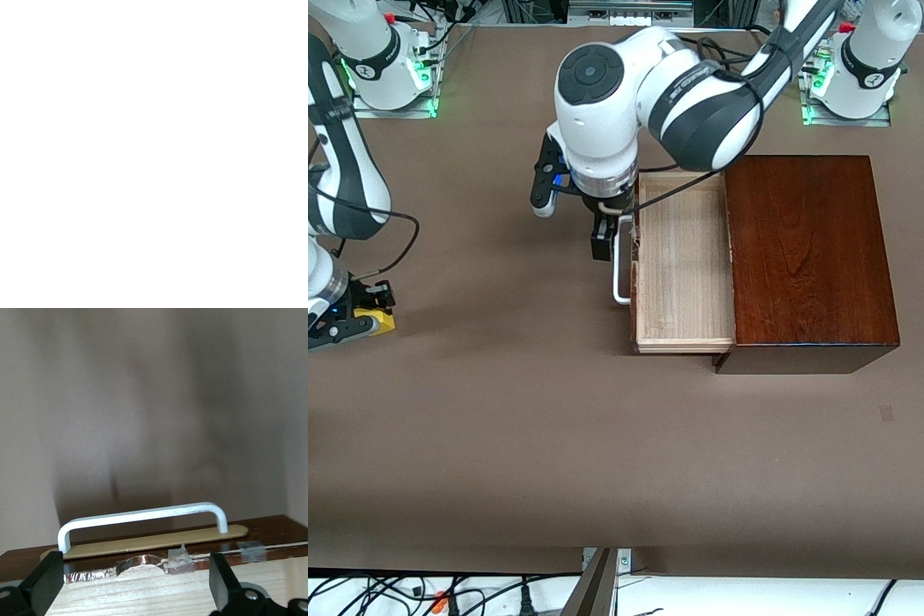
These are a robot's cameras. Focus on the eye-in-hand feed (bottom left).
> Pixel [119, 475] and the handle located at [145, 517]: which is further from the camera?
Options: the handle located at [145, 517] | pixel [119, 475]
pixel [119, 475]
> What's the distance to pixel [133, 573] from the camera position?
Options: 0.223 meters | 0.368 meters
0.223 meters
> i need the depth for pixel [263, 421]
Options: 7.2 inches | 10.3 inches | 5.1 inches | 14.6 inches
14.6 inches
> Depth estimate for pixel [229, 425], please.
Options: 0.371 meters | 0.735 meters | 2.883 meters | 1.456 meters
0.371 meters
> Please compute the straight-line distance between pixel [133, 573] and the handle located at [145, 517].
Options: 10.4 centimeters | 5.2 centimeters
5.2 centimeters
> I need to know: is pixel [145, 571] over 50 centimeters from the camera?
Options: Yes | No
No
